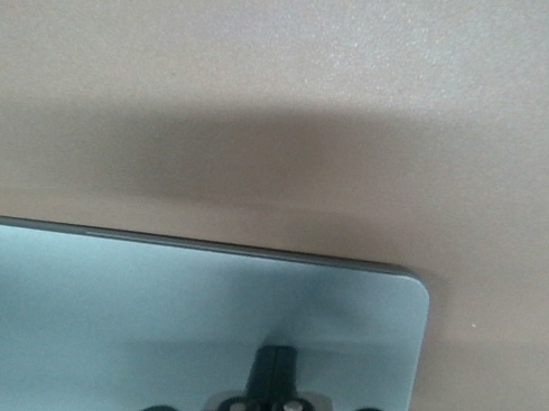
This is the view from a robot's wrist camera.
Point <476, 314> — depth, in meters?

0.155

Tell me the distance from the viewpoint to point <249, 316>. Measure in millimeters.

156

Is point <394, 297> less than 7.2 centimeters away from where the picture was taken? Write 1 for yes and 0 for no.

0

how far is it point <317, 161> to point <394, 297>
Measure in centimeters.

5.4

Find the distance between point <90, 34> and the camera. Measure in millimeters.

151

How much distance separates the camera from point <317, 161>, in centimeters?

15.1

